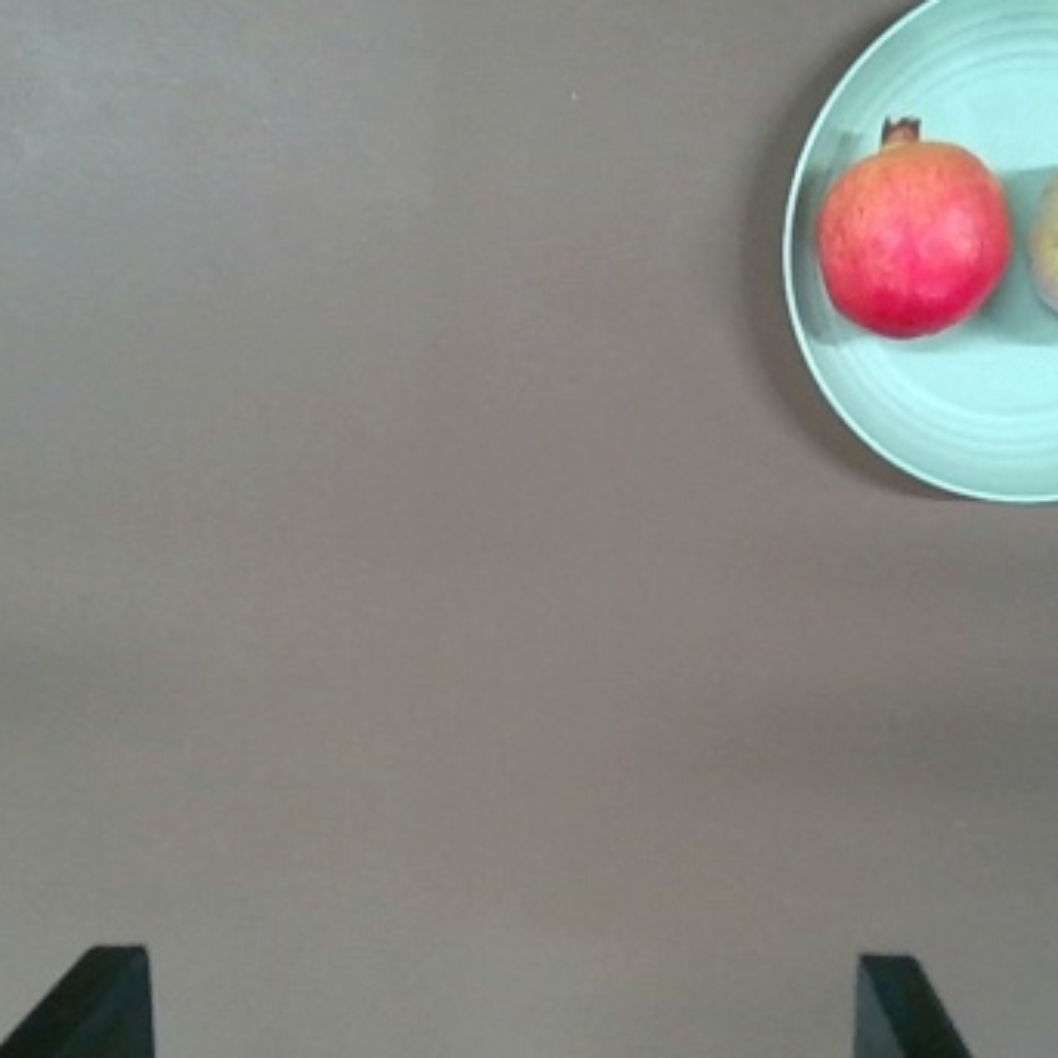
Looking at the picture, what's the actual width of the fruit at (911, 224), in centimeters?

7.5 cm.

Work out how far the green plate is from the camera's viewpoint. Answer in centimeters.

51.0 cm.

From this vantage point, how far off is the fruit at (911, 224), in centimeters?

45.8 cm.

